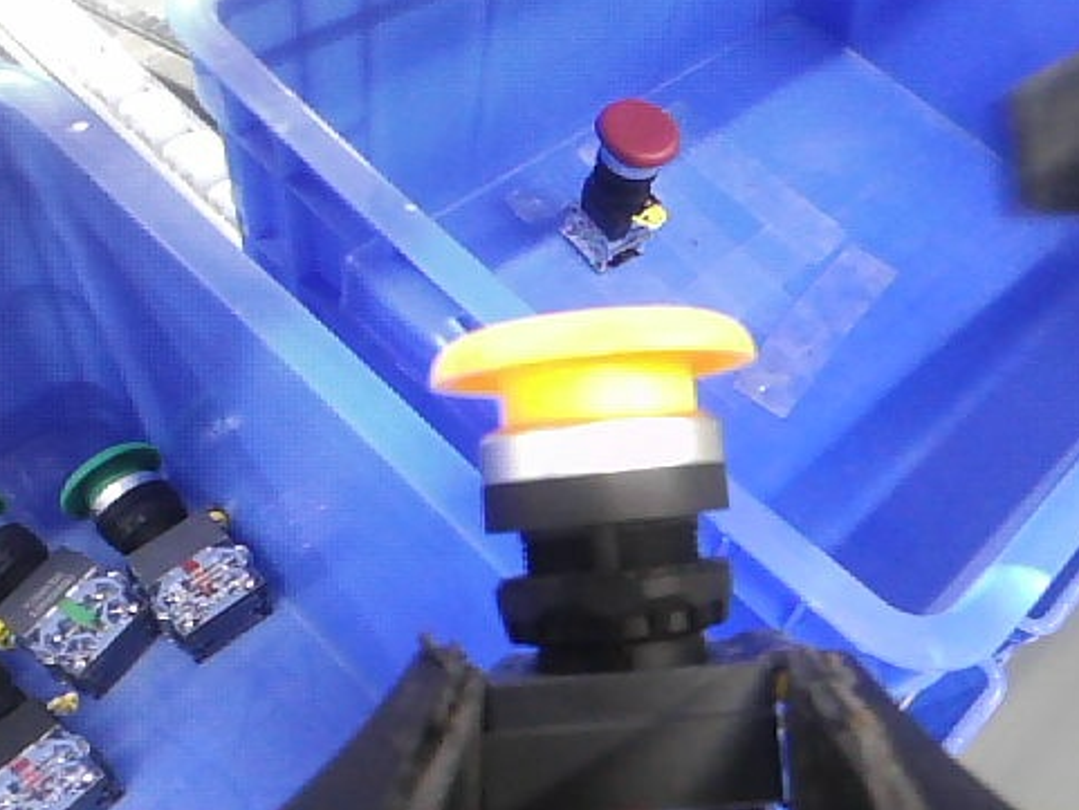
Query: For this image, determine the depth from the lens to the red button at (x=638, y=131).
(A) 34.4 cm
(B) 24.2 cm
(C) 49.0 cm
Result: C
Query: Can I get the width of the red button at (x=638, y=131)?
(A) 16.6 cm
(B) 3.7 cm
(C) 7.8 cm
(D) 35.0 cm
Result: B
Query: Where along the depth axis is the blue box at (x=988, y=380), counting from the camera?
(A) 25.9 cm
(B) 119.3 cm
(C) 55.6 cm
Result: C
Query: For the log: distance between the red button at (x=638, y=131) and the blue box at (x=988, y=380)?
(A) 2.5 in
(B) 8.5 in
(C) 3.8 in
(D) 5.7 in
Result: B
